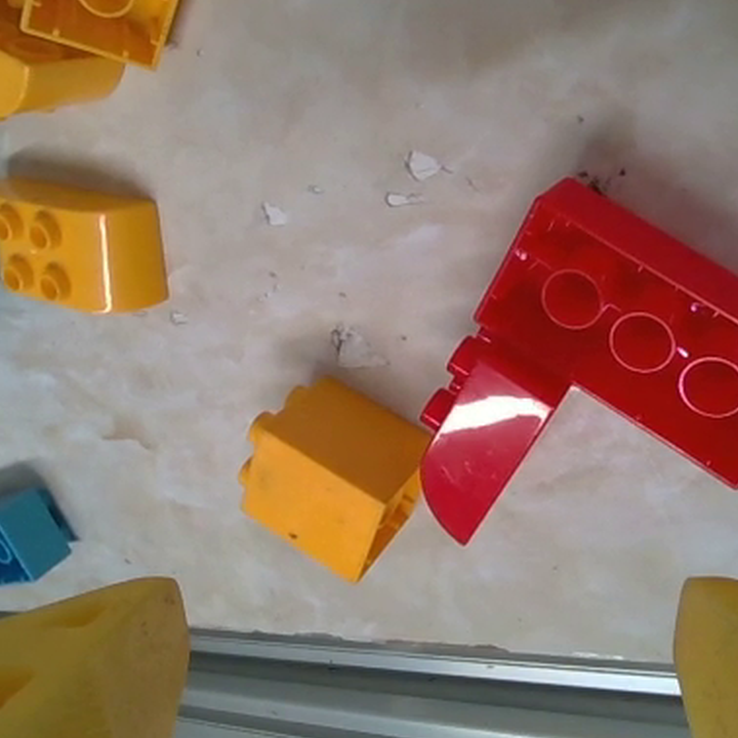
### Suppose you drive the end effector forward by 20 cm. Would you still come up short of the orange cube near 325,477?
no

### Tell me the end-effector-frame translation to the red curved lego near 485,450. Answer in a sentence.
Move the gripper 1.2 cm right, 2.4 cm down and 6.9 cm forward.

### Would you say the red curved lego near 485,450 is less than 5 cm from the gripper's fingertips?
no

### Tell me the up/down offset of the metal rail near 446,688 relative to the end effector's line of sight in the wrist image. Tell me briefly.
About 15.0 cm down.

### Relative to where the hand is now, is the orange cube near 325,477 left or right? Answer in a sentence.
It's left for the orange cube near 325,477.

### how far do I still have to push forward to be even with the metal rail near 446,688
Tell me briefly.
About 11.0 cm, forward only.

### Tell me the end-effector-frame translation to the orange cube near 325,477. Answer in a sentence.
The TCP reaches the orange cube near 325,477 after a tool-frame translation of 2.5 cm left, 4.4 cm down and 8.7 cm forward.

